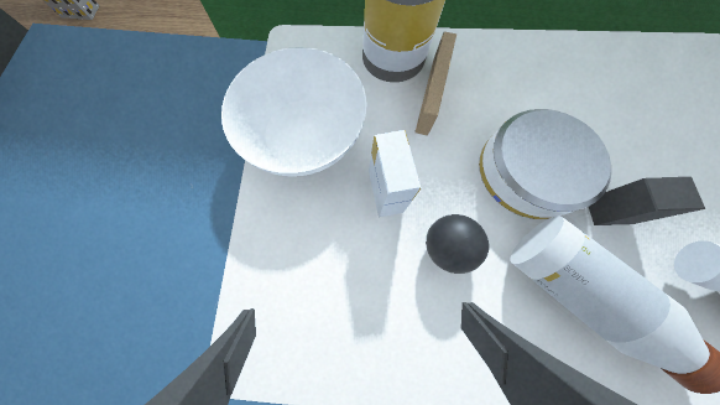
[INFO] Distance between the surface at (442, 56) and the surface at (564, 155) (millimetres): 124 millimeters
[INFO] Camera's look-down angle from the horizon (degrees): 74°
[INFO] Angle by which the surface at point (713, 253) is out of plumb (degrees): 0°
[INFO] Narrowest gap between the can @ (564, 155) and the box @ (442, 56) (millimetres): 47 millimeters
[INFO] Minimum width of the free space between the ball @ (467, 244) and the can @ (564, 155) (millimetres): 35 millimeters
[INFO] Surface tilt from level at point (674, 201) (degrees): 0°
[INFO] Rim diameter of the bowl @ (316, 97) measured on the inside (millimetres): 111 millimeters
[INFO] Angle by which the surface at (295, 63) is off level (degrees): 70°
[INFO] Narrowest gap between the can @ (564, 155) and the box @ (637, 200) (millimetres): 6 millimeters
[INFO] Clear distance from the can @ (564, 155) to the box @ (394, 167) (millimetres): 71 millimeters
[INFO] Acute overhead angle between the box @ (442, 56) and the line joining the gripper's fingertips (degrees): 71°
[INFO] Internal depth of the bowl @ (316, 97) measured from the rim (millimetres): 41 millimeters
